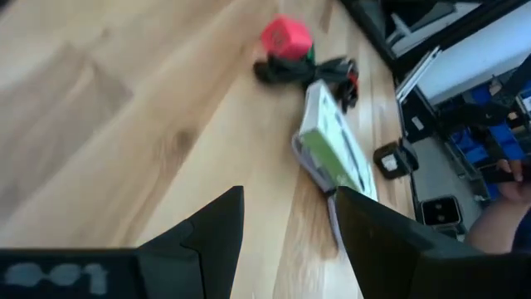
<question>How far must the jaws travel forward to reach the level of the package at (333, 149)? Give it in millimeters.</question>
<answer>94</answer>
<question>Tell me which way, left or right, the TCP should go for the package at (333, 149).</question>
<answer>right</answer>
